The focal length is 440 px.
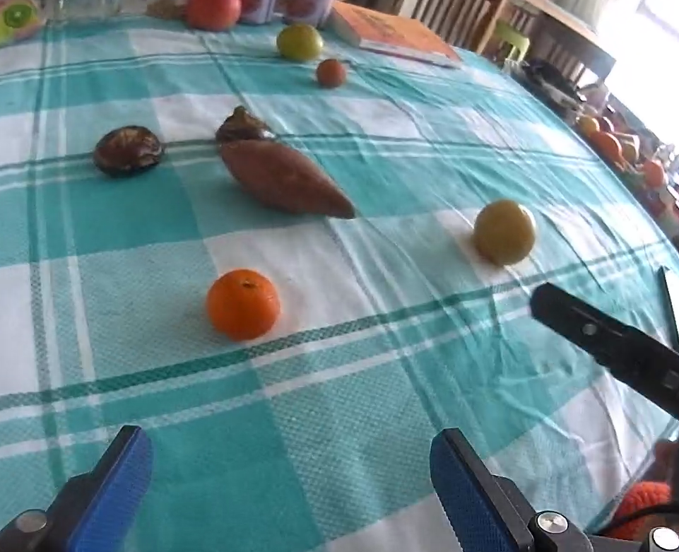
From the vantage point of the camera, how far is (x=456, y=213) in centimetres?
35.2

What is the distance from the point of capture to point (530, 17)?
2.585 meters

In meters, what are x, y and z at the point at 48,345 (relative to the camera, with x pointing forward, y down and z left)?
(0.170, 0.031, 0.136)

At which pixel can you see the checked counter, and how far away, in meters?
(167, 245), 0.232 meters

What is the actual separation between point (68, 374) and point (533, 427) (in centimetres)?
25.5

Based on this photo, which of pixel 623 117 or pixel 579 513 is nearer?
pixel 579 513

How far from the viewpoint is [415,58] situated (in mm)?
604

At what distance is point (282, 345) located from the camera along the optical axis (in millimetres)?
214

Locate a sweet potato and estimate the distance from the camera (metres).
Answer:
(284, 178), 0.260 metres

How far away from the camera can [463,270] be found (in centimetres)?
30.3

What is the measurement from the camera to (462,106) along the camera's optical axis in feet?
1.732

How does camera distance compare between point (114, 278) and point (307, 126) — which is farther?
point (307, 126)

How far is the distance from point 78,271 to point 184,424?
0.103 m

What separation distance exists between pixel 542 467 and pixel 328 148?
28.1 cm

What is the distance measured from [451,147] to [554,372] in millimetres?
259

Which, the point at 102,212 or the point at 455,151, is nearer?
the point at 102,212

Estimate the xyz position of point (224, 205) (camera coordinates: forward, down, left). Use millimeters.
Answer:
(266, -45, 72)

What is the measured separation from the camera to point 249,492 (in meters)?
0.162

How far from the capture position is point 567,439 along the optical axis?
23.7cm
